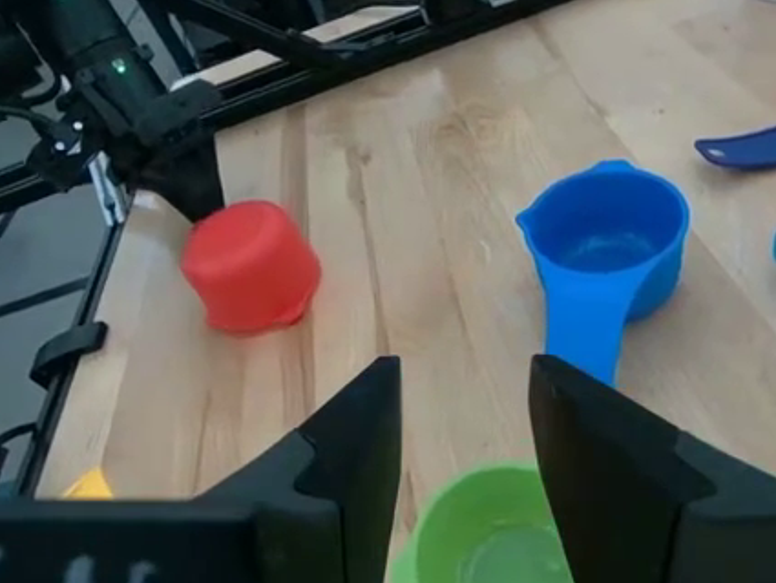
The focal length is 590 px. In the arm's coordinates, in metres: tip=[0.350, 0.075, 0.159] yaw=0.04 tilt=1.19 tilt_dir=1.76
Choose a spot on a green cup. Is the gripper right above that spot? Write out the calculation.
Green cup: pixel (486, 530)
Going straight down, the gripper lands: below the image
Gap right in the image ≈ -0.032 m
Gap up in the image ≈ 0.033 m
Image right, in the arm's axes = (cos(yaw), sin(yaw)) = (cos(0.04), sin(0.04)) = (0.999, 0.040)
Image up, in the arm's axes = (-sin(yaw), cos(yaw)) = (-0.040, 0.999)
Move = gap right * image right + gap up * image up = -0.032 * (0.999, 0.040) + 0.033 * (-0.040, 0.999) = (-0.033, 0.032) m
Goal = tip + move = (0.350, 0.075) + (-0.033, 0.032) = (0.317, 0.107) m
Length of the move = sqrt((-0.033)^2 + 0.032^2) = 0.046 m
Lined up (within 0.02 m)? 0.046 >= 0.02, so no
